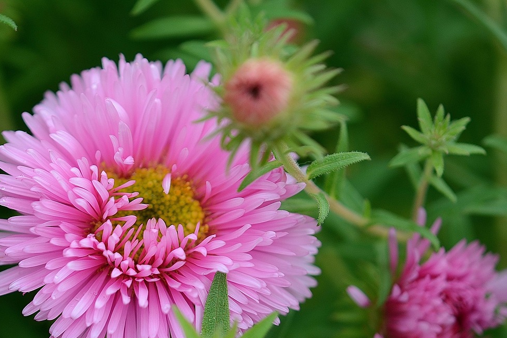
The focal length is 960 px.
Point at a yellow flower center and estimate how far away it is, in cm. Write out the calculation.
Pixel: (162, 201)
Edge pixels: (106, 170), (208, 227)
Apparent size = √((208 − 106)² + (227 − 170)²) = 117 px
Real size ≈ 1.4 cm
Distance from the camera = focal length × real size ÷ apparent size = 960 × 1.4 ÷ 117 = 11.5 cm
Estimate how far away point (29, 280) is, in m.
0.103
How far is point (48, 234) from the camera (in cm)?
10.3
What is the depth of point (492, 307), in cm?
11.7
